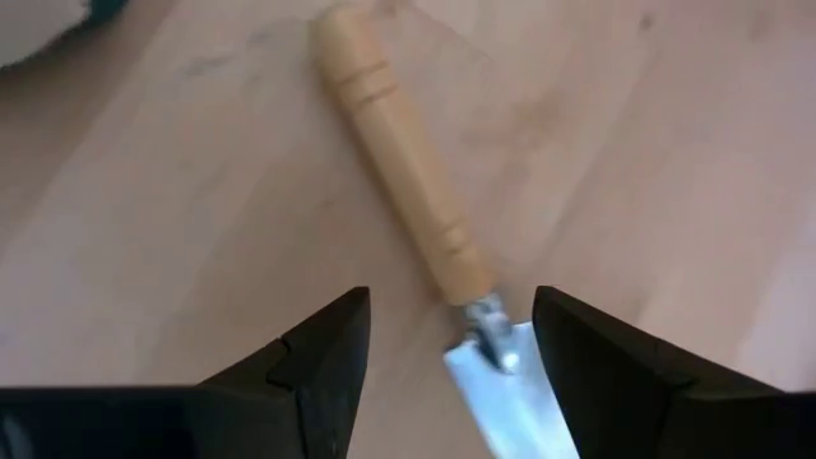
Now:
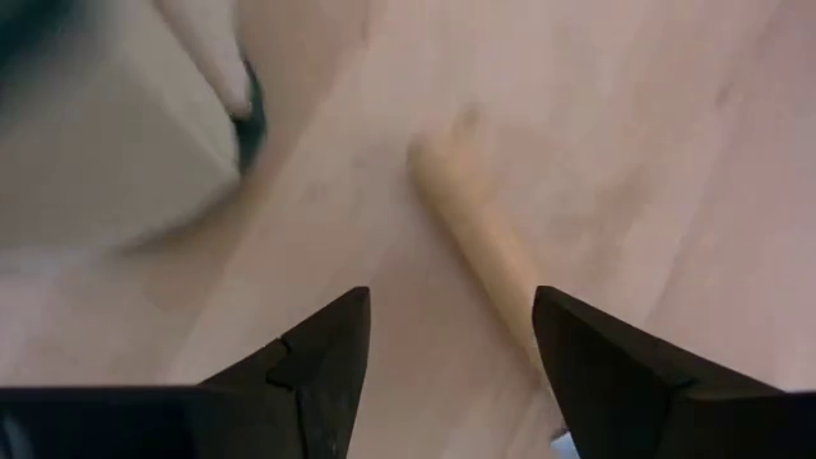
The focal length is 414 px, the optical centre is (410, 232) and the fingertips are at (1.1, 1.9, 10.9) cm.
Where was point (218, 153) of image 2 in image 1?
out of view
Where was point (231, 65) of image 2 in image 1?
out of view
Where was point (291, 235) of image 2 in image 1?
[167, 111]
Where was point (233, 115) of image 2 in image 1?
out of view
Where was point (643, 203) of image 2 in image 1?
[554, 124]
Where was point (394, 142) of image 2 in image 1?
[298, 19]
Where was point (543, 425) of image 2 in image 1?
[439, 336]
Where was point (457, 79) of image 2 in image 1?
out of view
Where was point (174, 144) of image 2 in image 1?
out of view
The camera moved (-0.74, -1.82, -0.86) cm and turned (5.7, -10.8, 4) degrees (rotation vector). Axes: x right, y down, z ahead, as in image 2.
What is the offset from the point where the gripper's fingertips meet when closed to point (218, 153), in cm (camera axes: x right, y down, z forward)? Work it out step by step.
Match in image 1: out of view, so can't triangulate
Estimated depth: about 11.9 cm
Right of the camera = (x - centre x) * depth / focal length = (218 - 410) * 11.9 / 414 = -5.5 cm
Down from the camera = (y - centre y) * depth / focal length = (153 - 232) * 11.9 / 414 = -2.3 cm
From the fingertips = (right, down, depth) - fingertips = (-5.5, -2.3, 11.9) - (1.1, 1.9, 10.9) = (-6.6, -4.2, 1.0) cm
Would closing now pinch that exact spot? no
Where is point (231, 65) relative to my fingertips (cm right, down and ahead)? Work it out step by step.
Match in image 1: out of view, so can't triangulate
Estimated depth: about 11.9 cm
Right of the camera = (x - centre x) * depth / focal length = (231 - 410) * 11.9 / 414 = -5.1 cm
Down from the camera = (y - centre y) * depth / focal length = (65 - 232) * 11.9 / 414 = -4.8 cm
From the fingertips = (right, down, depth) - fingertips = (-5.1, -4.8, 11.9) - (1.1, 1.9, 10.9) = (-6.2, -6.7, 1.0) cm
Would closing now pinch that exact spot? no
